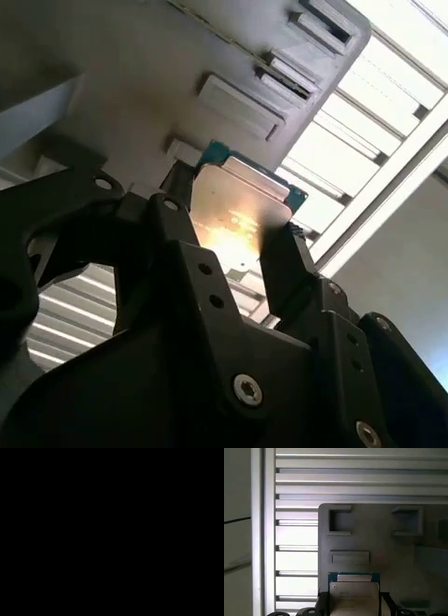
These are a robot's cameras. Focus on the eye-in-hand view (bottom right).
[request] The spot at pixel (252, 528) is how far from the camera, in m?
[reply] 0.283
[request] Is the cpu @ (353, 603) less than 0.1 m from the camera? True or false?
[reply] False
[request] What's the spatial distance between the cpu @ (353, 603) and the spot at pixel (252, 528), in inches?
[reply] 8.1
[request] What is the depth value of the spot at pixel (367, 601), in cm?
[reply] 15.2
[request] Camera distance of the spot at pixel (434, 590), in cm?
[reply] 27.0
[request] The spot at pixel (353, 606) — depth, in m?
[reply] 0.152
